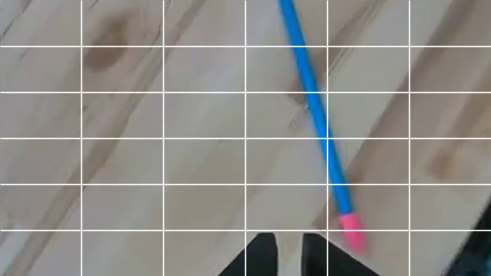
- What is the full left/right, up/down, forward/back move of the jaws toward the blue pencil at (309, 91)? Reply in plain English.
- The TCP reaches the blue pencil at (309, 91) after a tool-frame translation of 0.8 inches right, 0.8 inches up and 6.3 inches forward.
